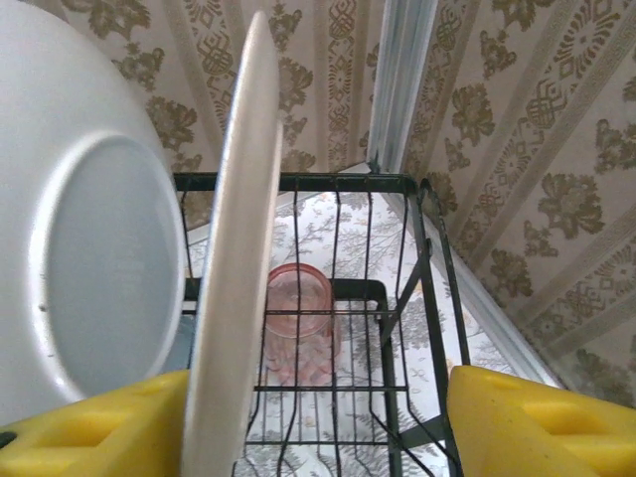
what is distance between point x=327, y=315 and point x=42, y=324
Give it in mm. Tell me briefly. About 204 millimetres apart.
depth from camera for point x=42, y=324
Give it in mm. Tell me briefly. It's 111 millimetres away.
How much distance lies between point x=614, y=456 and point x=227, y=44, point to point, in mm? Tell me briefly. Somewhere around 414 millimetres.
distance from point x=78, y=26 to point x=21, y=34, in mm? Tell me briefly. Estimated: 241 millimetres.
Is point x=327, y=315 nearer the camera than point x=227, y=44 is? yep
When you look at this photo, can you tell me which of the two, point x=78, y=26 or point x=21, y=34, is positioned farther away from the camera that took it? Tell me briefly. Point x=78, y=26 is more distant.
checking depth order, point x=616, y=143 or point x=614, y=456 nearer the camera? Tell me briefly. Point x=614, y=456, by the look of it.
